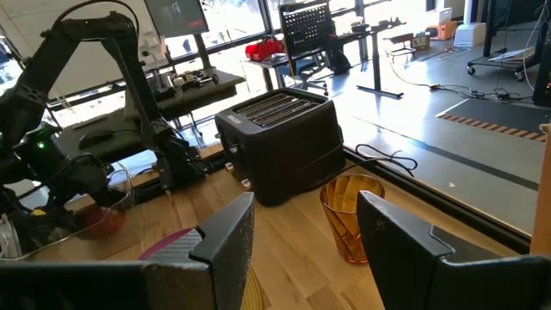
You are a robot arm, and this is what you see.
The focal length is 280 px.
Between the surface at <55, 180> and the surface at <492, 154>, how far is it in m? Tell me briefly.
2.460m or so.
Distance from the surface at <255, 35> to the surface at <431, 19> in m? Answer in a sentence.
That's roughly 3.151m.
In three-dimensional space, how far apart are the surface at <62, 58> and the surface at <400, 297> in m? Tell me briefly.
0.662m
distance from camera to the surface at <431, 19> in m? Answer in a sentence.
I'd say 4.673m.
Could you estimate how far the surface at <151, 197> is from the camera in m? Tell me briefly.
Somewhere near 0.740m.
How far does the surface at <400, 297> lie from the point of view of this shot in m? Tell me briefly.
Depth: 0.074m.
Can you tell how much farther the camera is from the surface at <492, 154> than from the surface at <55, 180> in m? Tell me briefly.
Roughly 1.490m farther from the camera.
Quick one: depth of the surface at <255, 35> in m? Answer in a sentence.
The surface at <255, 35> sits about 3.635m away.
